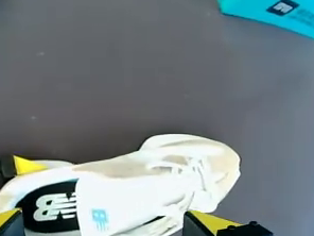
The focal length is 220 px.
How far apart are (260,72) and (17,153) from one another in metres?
0.407

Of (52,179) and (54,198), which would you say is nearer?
(52,179)

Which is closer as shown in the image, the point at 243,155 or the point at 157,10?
the point at 157,10

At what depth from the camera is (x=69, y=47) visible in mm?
265

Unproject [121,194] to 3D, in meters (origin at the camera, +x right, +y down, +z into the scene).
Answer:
(-0.028, 0.064, 0.178)

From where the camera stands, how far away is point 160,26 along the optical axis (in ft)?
1.027

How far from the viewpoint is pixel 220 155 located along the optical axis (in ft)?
0.827

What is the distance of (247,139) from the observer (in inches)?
13.65

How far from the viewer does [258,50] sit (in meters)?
0.379

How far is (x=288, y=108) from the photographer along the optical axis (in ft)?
1.295

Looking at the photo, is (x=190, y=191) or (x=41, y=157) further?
(x=41, y=157)

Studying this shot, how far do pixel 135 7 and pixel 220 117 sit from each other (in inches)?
8.07

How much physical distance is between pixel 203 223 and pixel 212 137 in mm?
237

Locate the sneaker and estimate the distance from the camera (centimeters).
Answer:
(122, 194), 17.9 centimeters

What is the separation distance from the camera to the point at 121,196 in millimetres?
179

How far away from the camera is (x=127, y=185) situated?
180mm

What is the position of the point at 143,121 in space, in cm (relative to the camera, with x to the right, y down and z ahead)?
(-1.7, 0.5, 28.9)

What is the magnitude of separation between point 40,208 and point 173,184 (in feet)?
0.457
